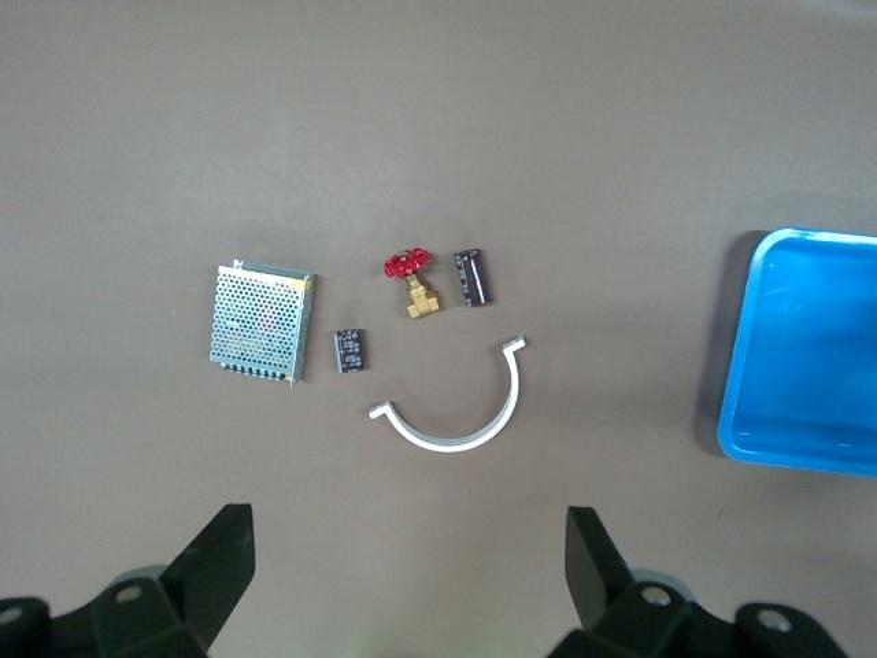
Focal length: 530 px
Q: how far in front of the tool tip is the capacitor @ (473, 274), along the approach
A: 43.0 cm
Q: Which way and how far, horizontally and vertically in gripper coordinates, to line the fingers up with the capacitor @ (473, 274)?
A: 4.3 cm right, 9.1 cm up
